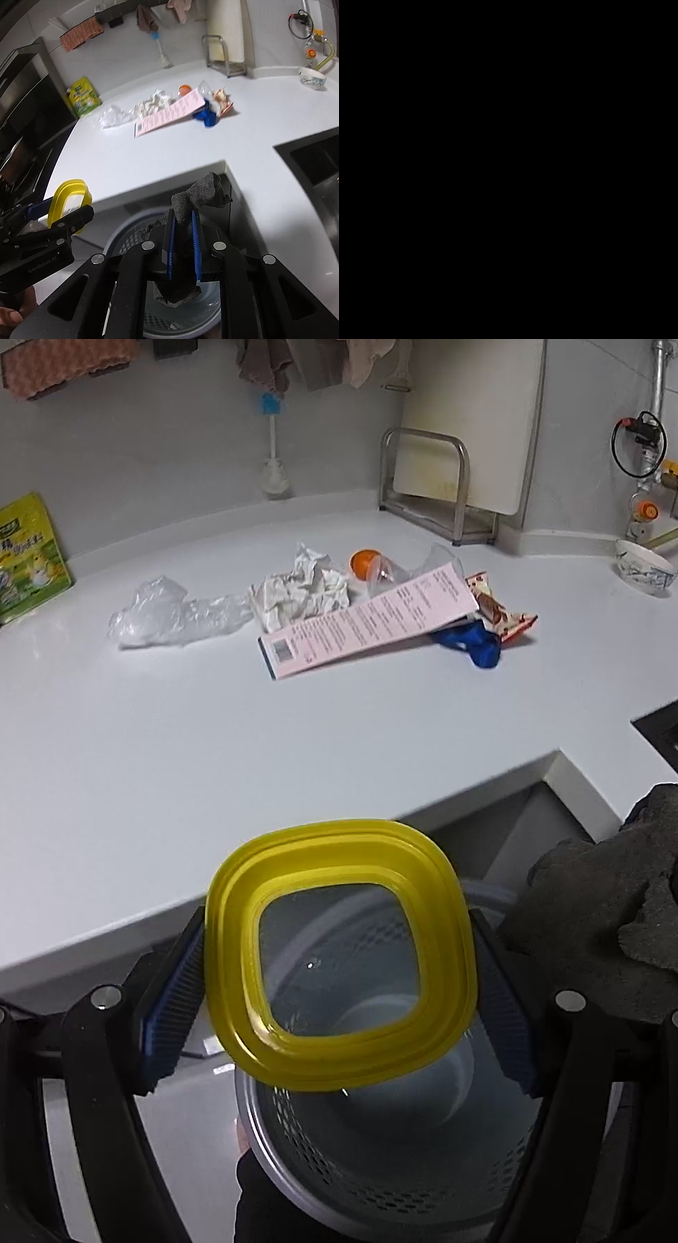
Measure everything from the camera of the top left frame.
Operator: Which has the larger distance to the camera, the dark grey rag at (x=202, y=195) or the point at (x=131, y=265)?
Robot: The dark grey rag at (x=202, y=195).
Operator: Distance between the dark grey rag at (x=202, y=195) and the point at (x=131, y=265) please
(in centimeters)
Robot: 8 centimeters.
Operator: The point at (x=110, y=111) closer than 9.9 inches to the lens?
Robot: No.
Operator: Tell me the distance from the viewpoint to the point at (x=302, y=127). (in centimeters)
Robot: 25 centimeters.
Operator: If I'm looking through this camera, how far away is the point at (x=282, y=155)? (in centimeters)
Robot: 23 centimeters.
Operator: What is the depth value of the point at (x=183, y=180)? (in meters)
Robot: 0.28 meters.
